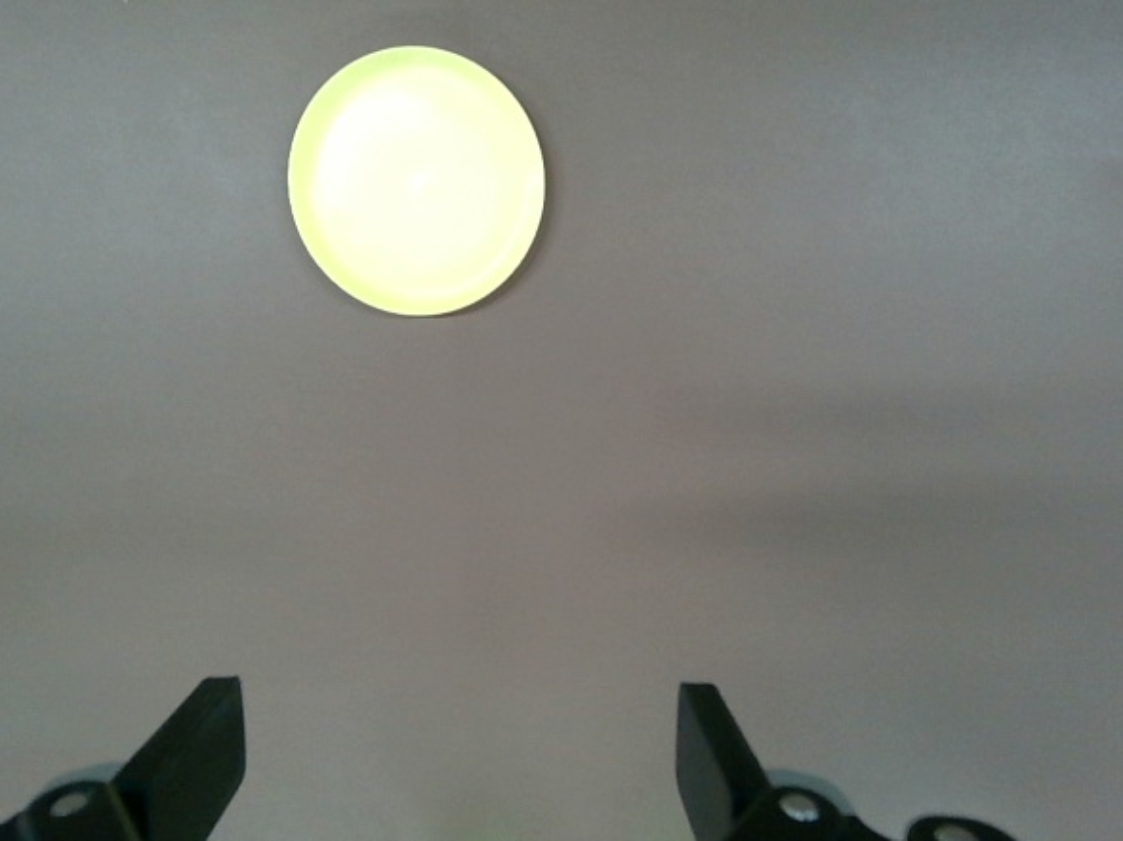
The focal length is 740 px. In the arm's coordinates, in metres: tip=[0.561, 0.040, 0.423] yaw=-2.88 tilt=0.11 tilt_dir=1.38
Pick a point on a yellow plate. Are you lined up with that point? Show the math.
Yellow plate: at (418, 180)
Going straight down, the gripper lands at: (524, 390)
Offset right in the picture ≈ -0.076 m
Offset up in the picture ≈ 0.157 m
Picture right, in the arm's axes = (cos(yaw), sin(yaw)) = (cos(-2.88), sin(-2.88)) = (-0.966, -0.259)
Picture up, in the arm's axes = (-sin(yaw), cos(yaw)) = (0.259, -0.966)
Move = offset right × picture right + offset up × picture up = -0.076 × (-0.966, -0.259) + 0.157 × (0.259, -0.966) = (0.114, -0.132) m
New position = tip + move = (0.561, 0.040) + (0.114, -0.132) = (0.675, -0.092) m
Distance to move = √(0.114² + (-0.132)²) = 0.174 m
Lined up (within 0.02 m)? 0.174 ≥ 0.02, so no
